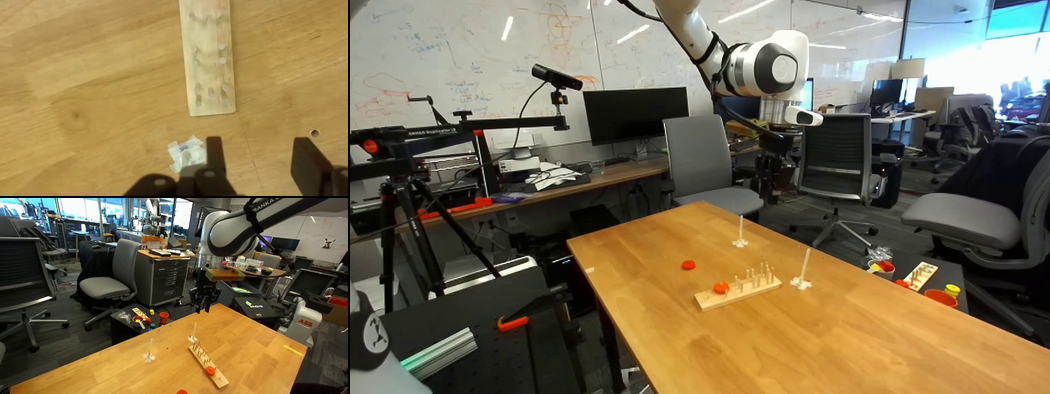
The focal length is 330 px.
- Is distance camera to the wooden stand @ x=207, y=33 smaller than 77 cm? Yes or no?
- yes
- How far would I have to move to get from the surface at x=327, y=4 to the wooden stand @ x=207, y=33 in a straight line? Reply in plain English.
- It's about 13.7 cm.
- In the actual world, the surface at x=38, y=137 is how far from the surface at x=113, y=65? Reply in plain English.
- About 12.8 cm.
- Tell me the distance from the viewpoint to the surface at x=164, y=62. Reply in plain English.
- That's 38.4 cm.
- Quick one: depth of the surface at x=327, y=4? Reply in plain English.
- Close to 36.1 cm.
- The surface at x=262, y=135 is how far from the camera? Reply in plain English.
- Depth: 39.1 cm.
- What distance separates the surface at x=150, y=141 from the camera? Reply in plain English.
- The surface at x=150, y=141 sits about 40.1 cm away.
